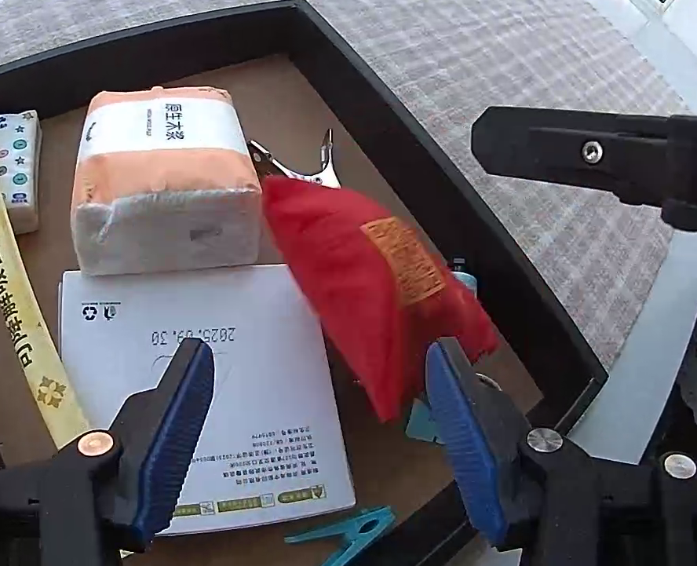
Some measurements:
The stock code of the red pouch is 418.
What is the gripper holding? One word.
Nothing

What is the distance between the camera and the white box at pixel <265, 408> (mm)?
203 mm

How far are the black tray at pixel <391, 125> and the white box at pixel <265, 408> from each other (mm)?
200 mm

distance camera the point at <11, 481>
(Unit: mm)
66 mm

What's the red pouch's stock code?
It's 418

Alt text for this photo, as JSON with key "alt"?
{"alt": "An open gripper with blue pads above a black-rimmed tray holding a red pouch, white and orange packs and small items"}

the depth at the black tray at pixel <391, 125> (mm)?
308 mm

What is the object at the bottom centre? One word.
Clip

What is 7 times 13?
It is 91

